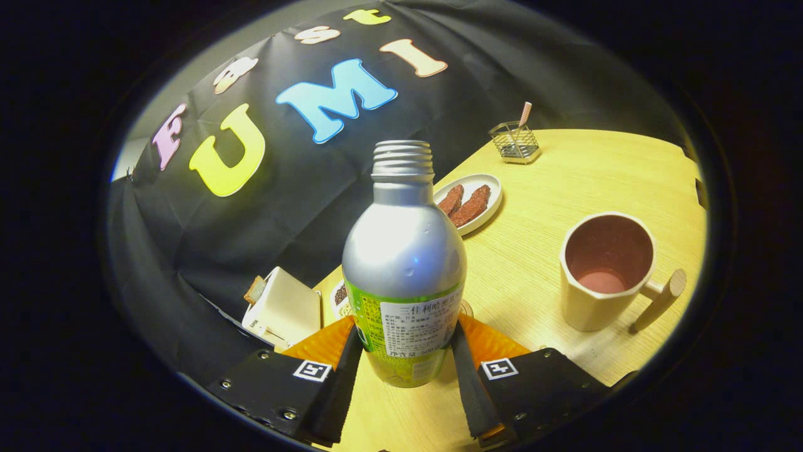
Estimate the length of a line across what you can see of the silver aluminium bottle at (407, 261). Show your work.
True span ≈ 5.7 cm
Edges: (344, 275), (464, 249)
Span in the image = √((464 − 344)² + (275 − 249)²) = 123 px
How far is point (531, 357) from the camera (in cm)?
6.5
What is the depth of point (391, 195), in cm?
8.6
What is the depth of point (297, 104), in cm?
45.8
